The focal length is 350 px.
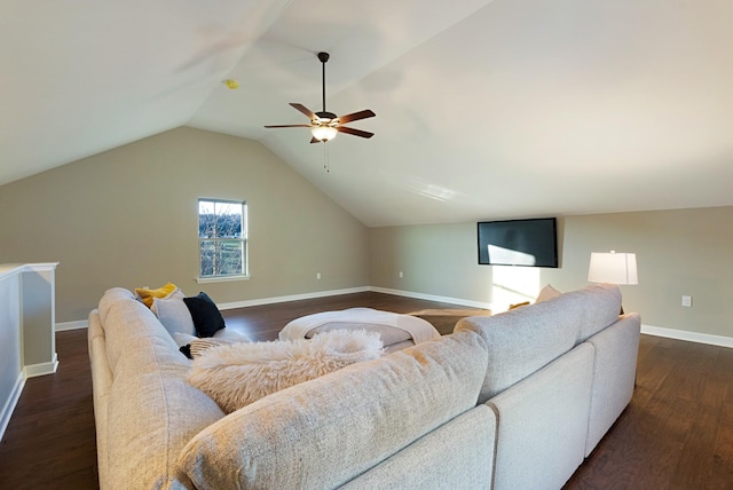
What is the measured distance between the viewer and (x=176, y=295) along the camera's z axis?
8.98 feet

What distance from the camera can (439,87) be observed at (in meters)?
3.51

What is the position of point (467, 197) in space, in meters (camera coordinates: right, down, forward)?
(1.58, -0.74, 5.37)

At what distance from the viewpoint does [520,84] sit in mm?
3119

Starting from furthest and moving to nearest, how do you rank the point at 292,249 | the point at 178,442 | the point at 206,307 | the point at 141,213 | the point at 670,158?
1. the point at 292,249
2. the point at 141,213
3. the point at 670,158
4. the point at 206,307
5. the point at 178,442

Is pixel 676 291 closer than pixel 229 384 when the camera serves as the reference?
No

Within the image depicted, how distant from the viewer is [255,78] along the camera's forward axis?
3764mm

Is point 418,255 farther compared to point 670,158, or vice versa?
point 418,255

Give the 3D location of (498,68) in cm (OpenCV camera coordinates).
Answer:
(117, -156, 305)

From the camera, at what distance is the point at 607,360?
74.8 inches

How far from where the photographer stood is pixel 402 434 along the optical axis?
82 cm

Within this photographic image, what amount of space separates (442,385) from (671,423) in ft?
7.79

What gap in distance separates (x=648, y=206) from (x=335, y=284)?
17.9 ft

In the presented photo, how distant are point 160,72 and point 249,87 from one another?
52.4 inches

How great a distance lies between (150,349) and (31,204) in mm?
5010

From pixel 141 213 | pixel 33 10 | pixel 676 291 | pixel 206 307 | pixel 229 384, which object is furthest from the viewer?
pixel 141 213

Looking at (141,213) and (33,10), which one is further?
(141,213)

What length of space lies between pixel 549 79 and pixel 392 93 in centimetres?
158

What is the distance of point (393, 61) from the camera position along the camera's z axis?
341 cm

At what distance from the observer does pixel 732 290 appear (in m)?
3.83

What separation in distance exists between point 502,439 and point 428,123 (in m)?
3.62

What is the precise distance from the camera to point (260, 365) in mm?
940

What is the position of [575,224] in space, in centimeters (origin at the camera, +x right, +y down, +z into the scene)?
(304, -29, 502)
